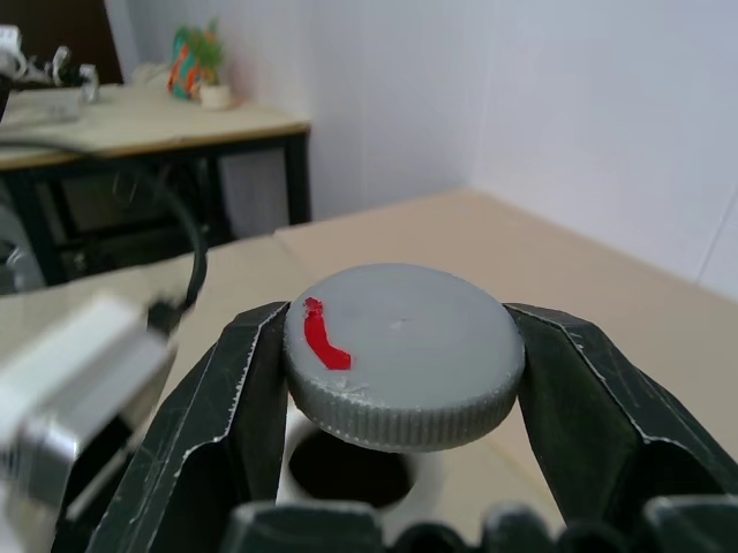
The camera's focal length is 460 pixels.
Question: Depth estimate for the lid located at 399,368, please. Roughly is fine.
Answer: It's about 3 inches away.

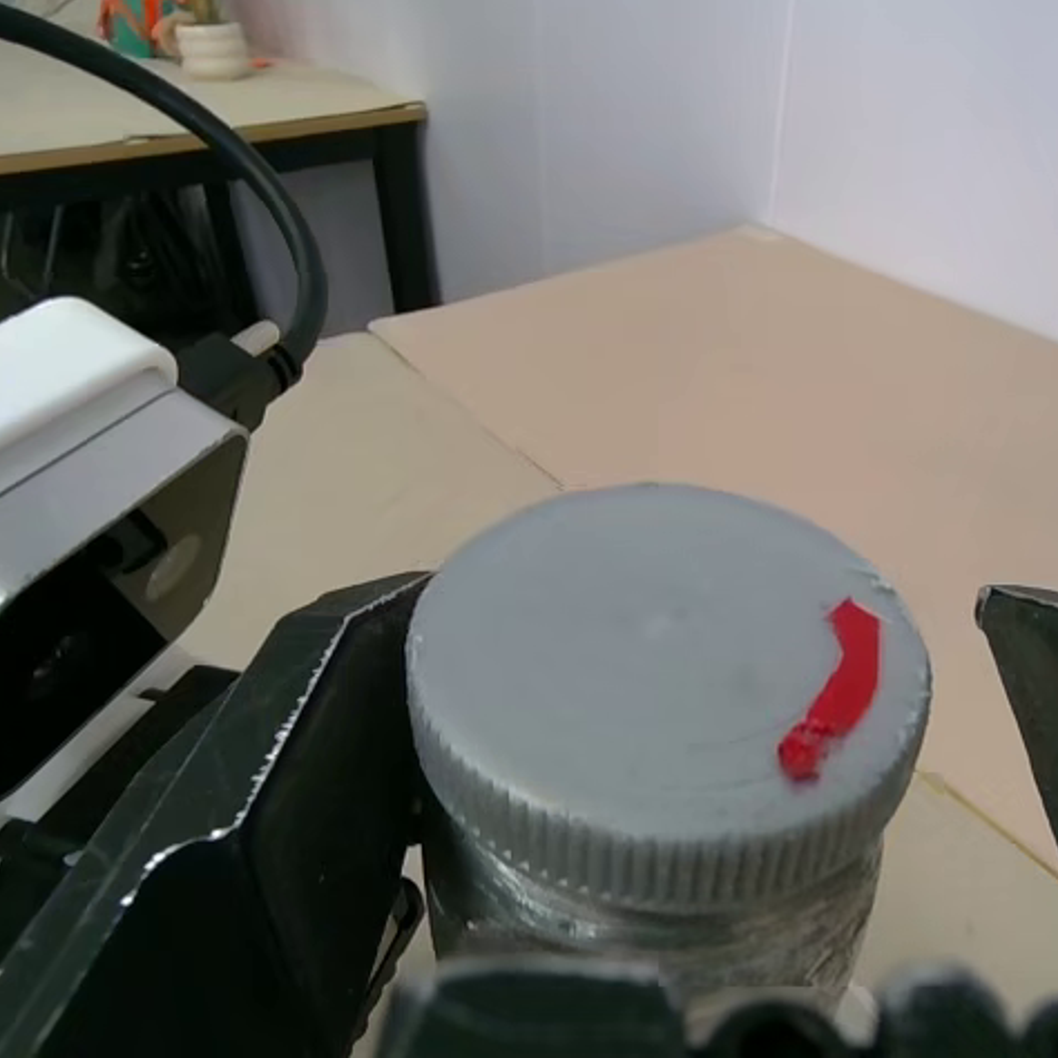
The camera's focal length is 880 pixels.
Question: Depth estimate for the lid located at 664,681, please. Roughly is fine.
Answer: It's about 3 inches away.

